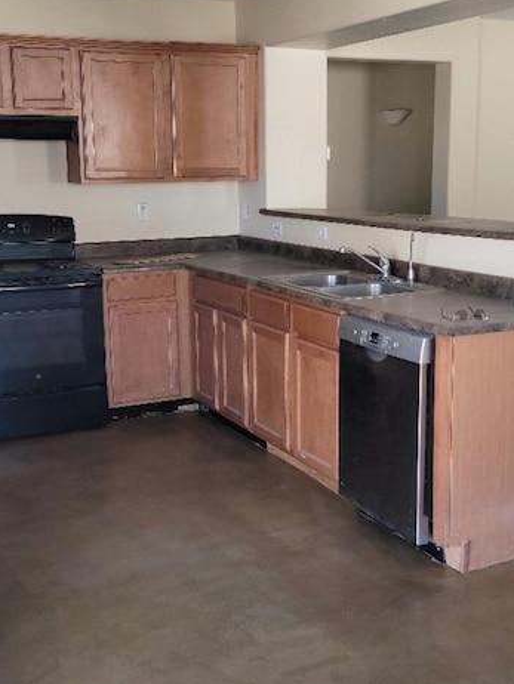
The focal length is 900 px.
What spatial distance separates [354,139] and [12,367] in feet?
13.8

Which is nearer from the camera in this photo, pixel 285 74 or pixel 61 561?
pixel 61 561

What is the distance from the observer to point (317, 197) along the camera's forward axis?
5.59 m

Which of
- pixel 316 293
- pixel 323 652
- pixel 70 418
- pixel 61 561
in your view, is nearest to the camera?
pixel 323 652

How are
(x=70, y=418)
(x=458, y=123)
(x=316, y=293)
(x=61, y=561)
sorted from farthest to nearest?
(x=458, y=123) > (x=70, y=418) > (x=316, y=293) > (x=61, y=561)

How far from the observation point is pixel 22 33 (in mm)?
5064

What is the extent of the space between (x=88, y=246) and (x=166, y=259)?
524 millimetres

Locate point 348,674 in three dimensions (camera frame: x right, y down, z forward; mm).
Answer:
(261, 946, 2566)

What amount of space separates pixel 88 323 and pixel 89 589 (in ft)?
6.61

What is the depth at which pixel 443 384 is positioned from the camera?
309cm

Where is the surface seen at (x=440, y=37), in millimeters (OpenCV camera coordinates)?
(1271, -2107, 6221)

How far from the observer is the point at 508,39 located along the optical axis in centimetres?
652

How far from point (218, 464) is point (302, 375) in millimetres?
688

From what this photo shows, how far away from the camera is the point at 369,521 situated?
145 inches

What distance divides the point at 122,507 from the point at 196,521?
368 mm

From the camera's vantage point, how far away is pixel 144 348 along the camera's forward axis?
201 inches

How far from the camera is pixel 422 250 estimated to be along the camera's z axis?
411 cm

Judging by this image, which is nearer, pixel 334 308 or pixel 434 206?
pixel 334 308

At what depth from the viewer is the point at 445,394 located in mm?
3090

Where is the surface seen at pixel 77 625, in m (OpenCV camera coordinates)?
(-0.57, 0.90, 2.86)

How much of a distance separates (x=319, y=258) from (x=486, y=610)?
2.45 metres

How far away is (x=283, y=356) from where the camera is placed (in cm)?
420
